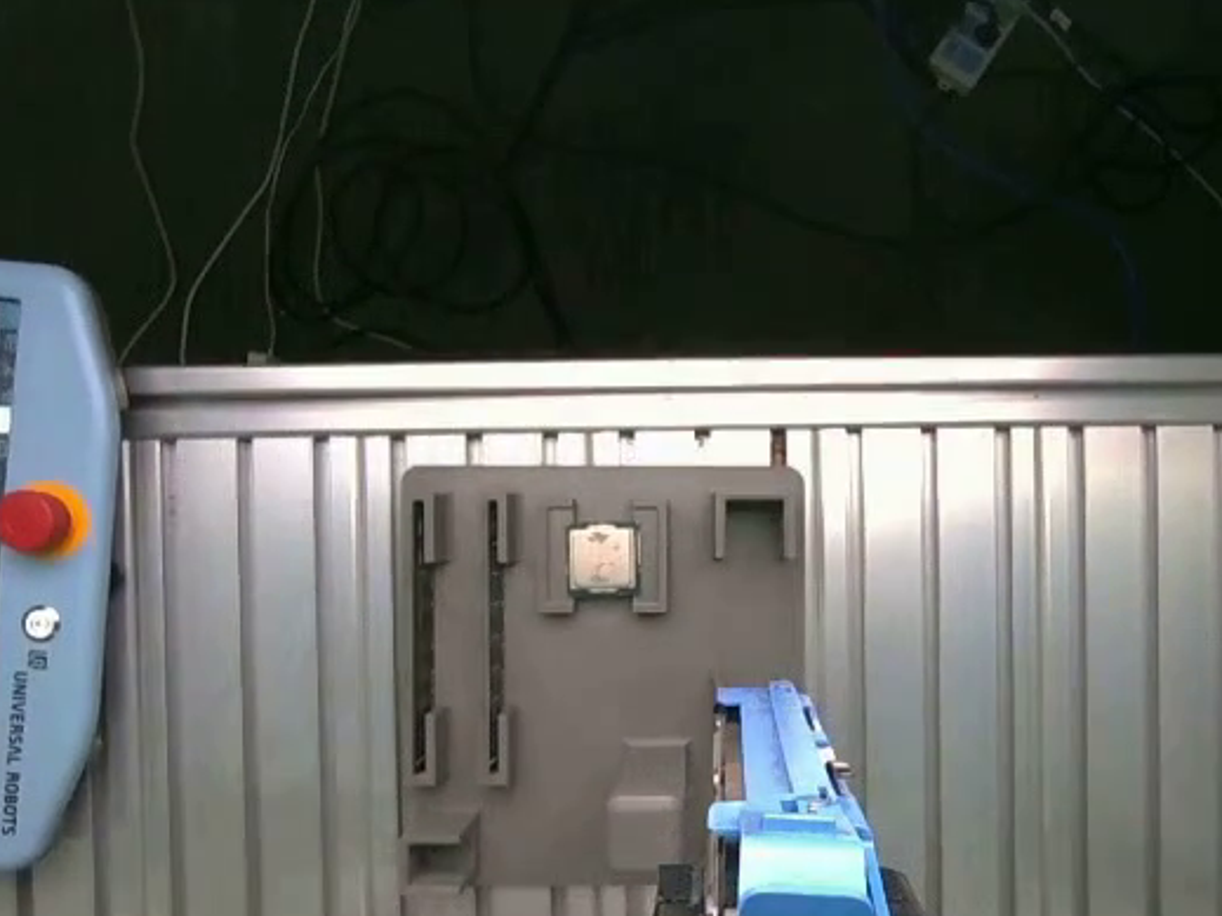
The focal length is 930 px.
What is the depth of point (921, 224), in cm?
132.8
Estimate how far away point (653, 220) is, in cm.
131.3
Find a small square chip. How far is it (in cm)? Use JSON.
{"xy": [606, 556], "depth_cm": 46.8}
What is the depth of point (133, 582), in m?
0.480
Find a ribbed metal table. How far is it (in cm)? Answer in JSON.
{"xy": [1112, 679], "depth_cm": 49.9}
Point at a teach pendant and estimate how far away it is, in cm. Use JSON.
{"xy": [24, 608], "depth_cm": 44.4}
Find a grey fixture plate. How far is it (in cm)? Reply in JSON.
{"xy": [509, 785], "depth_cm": 47.6}
